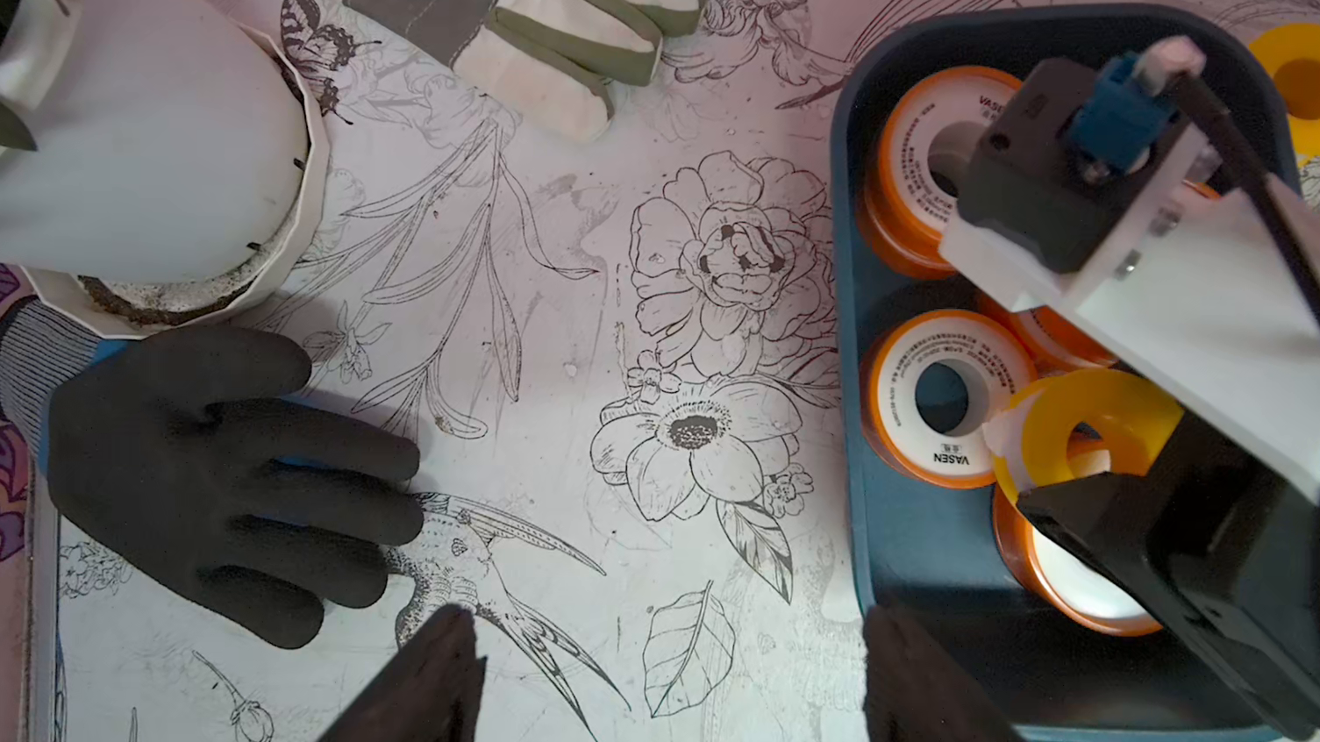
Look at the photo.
will need to grip the black glove, how wide is it
No need to be exact. Say it as you would aloud.
Twelve centimetres
How long does the black glove measure from end to end? No need to be exact. Say it as you would aloud.
Eighteen centimetres
